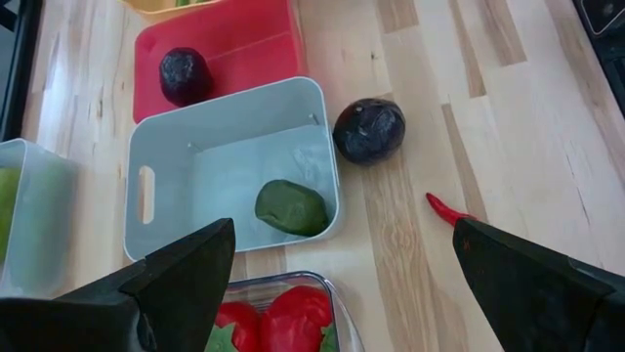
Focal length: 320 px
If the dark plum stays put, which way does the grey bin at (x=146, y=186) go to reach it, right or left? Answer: Right.
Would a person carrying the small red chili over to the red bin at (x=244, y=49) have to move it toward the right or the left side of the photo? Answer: Left.
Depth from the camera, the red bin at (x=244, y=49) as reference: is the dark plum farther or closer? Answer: Closer.
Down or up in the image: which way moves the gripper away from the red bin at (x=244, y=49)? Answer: Down.
